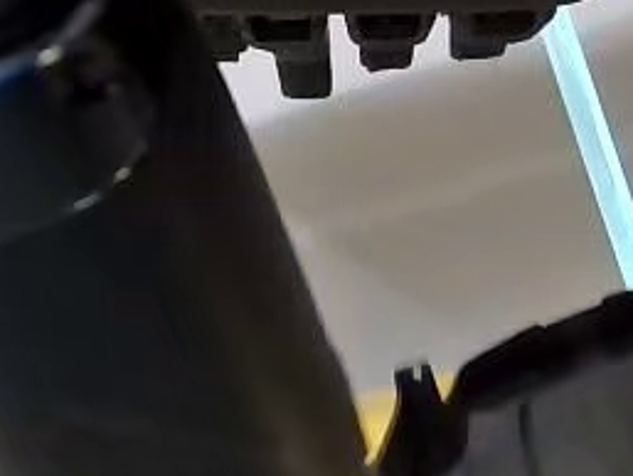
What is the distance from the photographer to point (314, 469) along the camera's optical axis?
0.07 m

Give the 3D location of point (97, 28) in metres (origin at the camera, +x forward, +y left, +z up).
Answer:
(0.052, 0.016, 0.015)

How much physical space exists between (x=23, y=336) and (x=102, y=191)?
0.52 inches

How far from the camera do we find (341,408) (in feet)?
0.24

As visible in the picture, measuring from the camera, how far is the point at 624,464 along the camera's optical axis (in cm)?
21.7

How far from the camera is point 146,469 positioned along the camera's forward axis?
6.3 centimetres

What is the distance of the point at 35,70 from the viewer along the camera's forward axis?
0.05 m

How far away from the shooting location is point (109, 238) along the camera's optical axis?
57mm

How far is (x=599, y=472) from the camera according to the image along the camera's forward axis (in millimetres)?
218

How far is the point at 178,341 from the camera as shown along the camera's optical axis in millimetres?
61

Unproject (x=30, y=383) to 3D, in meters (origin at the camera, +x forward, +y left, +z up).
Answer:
(0.060, 0.023, -0.011)

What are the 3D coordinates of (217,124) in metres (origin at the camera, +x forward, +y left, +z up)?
(0.062, 0.008, 0.010)

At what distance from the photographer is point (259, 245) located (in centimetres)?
6.6
